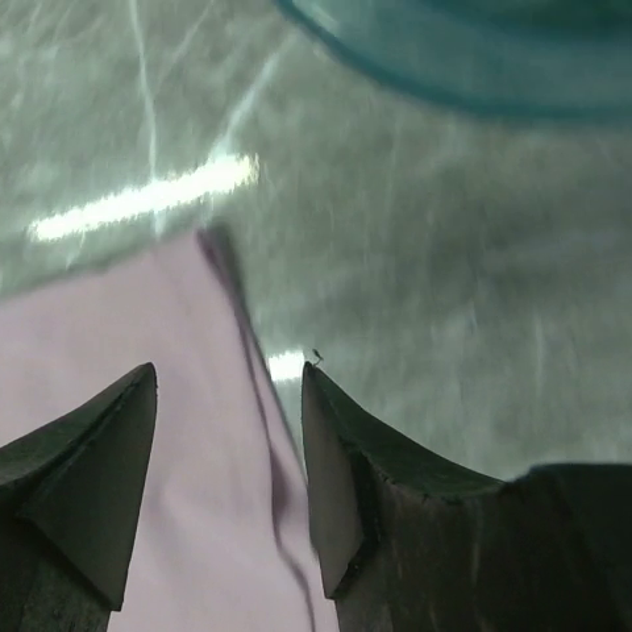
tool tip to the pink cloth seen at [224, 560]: 13 centimeters
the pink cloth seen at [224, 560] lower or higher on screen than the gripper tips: lower
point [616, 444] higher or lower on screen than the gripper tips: lower
